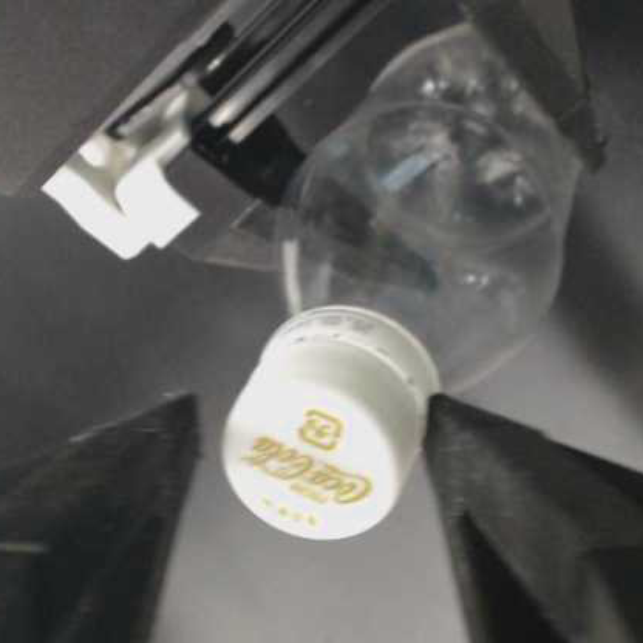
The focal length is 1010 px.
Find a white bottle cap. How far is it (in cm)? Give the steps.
Pixel: (325, 432)
Edge pixels: (278, 528), (383, 318)
Size in pixels = sqrt((383 - 278)**2 + (528 - 318)**2) = 235 px
True size ~ 3.8 cm
Depth = focal length * true size / size in pixels = 1010 * 3.8 / 235 = 16.3 cm
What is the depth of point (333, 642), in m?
0.454
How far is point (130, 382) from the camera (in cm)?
41.7
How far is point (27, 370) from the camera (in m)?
0.432
